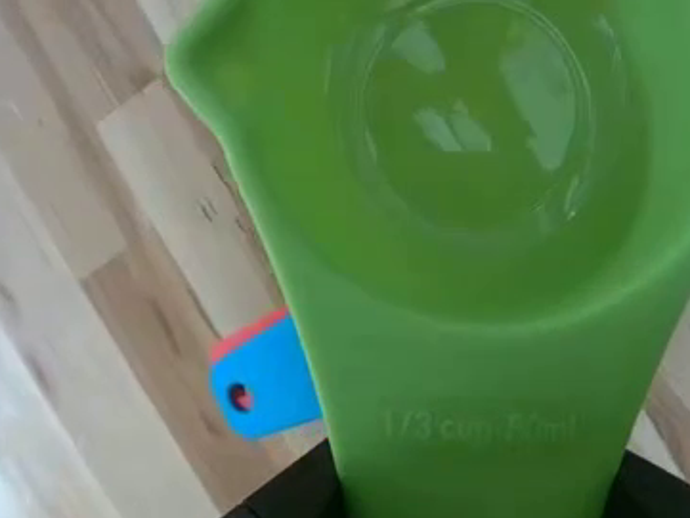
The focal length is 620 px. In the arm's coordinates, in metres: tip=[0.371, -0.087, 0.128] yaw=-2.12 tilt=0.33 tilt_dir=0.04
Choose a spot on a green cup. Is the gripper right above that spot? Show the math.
Green cup: pixel (494, 150)
Where the gripper would land: (468, 456)
Offset right in the image ≈ 0.006 m
Offset up in the image ≈ 0.048 m
Image right, in the arm's axes = (cos(yaw), sin(yaw)) = (cos(-2.12), sin(-2.12)) = (-0.522, -0.853)
Image up, in the arm's axes = (-sin(yaw), cos(yaw)) = (0.853, -0.522)
Move = offset right × image right + offset up × image up = 0.006 × (-0.522, -0.853) + 0.048 × (0.853, -0.522) = (0.038, -0.030) m
Goal = tip + move = (0.371, -0.087) + (0.038, -0.030) = (0.409, -0.117) m
Length of the move = √(0.038² + (-0.030)²) = 0.048 m
Lined up (within 0.02 m)? 0.048 ≥ 0.02, so no
